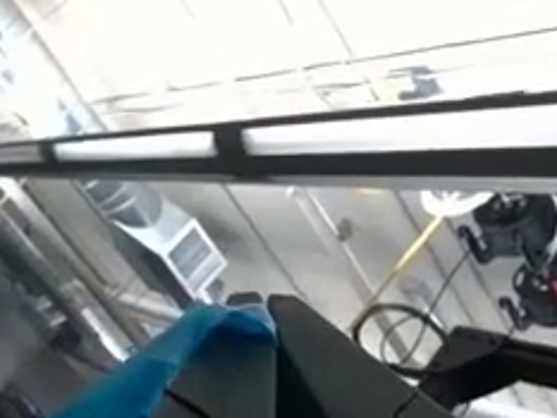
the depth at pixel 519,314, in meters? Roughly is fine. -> around 2.86 meters
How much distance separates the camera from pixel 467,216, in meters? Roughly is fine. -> around 2.70 meters
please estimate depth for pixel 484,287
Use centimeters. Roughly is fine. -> around 298 centimeters
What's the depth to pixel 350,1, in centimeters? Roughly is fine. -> around 253 centimeters
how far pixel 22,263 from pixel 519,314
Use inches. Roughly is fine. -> around 128 inches
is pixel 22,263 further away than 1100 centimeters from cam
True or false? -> false
